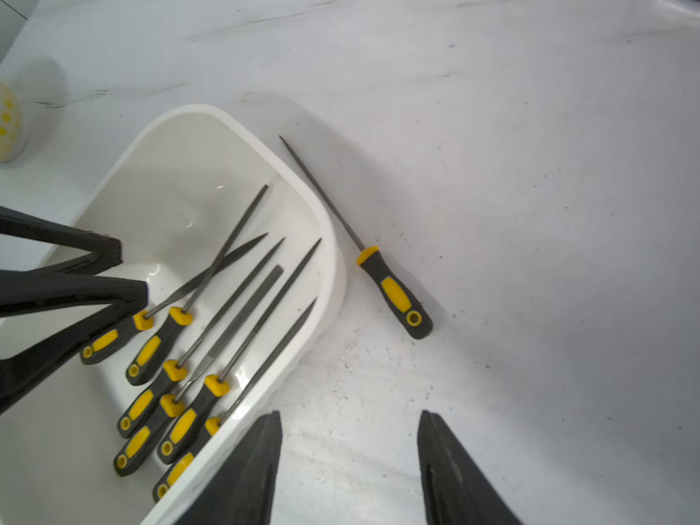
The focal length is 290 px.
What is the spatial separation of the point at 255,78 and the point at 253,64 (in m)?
0.014

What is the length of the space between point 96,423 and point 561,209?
0.361m

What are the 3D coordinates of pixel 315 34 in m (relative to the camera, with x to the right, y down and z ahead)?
(-0.030, -0.186, 0.257)

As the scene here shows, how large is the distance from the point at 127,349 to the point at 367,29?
1.044ft

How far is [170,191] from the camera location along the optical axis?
227mm

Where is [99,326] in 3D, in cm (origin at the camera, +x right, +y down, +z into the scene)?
(-11.3, 2.7, 13.3)

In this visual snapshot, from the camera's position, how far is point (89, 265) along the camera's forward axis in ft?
0.566

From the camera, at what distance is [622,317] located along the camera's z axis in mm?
159

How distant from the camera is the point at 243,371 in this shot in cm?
21.4

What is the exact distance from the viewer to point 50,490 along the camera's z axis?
7.38 inches

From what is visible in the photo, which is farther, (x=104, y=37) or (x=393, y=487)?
(x=104, y=37)

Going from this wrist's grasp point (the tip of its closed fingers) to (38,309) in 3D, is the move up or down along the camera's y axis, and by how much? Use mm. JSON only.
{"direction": "up", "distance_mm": 33}

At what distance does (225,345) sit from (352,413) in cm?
10.5

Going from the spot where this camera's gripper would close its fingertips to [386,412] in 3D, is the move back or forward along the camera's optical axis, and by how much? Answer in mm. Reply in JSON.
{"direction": "forward", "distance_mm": 87}

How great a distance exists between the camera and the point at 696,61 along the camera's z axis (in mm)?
174

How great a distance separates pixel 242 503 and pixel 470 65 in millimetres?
259

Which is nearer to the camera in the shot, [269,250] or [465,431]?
[465,431]

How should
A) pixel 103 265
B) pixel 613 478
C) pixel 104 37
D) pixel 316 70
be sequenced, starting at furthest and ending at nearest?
pixel 104 37 > pixel 316 70 > pixel 103 265 > pixel 613 478

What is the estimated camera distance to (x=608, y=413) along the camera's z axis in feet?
0.502

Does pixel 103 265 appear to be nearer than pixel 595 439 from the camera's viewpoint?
No

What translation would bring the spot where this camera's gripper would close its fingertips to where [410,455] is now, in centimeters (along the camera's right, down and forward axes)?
(3.5, 5.6, 7.9)

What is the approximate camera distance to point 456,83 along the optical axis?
0.212 m

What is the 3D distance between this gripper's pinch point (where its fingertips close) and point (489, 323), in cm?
11.6

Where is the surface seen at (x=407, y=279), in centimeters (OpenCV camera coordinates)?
(3.8, 1.0, 19.4)

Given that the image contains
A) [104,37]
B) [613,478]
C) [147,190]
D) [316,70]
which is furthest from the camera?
[104,37]

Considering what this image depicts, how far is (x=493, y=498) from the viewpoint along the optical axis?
6.3cm

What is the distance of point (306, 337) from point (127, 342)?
0.664ft
